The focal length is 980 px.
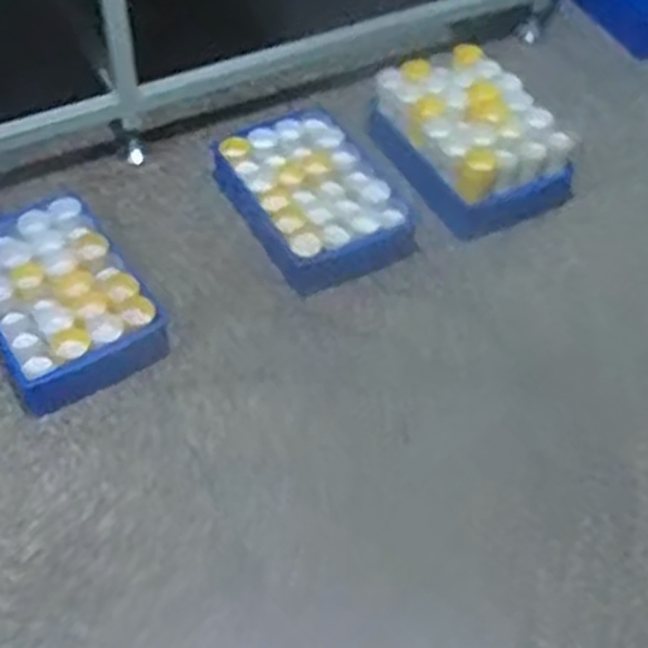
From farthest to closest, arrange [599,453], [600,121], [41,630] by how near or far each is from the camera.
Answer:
1. [600,121]
2. [599,453]
3. [41,630]

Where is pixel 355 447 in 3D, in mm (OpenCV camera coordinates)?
(50, 200, 1605)

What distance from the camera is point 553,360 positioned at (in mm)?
1723

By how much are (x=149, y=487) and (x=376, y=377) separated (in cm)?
42.4

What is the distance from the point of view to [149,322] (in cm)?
165.6

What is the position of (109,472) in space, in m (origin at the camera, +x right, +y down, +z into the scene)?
(-0.347, 0.241, 1.584)

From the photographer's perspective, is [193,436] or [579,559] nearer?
[579,559]

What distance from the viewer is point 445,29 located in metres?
2.14

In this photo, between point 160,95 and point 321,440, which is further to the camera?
point 160,95

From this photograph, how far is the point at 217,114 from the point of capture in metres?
2.08

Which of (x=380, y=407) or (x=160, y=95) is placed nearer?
(x=380, y=407)

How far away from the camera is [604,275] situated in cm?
183.0

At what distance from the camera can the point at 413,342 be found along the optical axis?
1.74 meters

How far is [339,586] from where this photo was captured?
57.43 inches

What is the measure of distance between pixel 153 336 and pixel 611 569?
0.81 meters

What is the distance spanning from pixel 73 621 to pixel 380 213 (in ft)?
2.87

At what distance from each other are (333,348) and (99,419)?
0.42 meters

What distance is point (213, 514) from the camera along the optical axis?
1.54m

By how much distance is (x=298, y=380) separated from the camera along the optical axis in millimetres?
1691

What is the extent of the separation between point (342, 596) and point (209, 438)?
345mm

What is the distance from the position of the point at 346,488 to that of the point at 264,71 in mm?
921

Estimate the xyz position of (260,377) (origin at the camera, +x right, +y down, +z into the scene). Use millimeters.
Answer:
(-112, 93, 1705)

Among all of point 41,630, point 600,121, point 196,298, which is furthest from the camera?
point 600,121
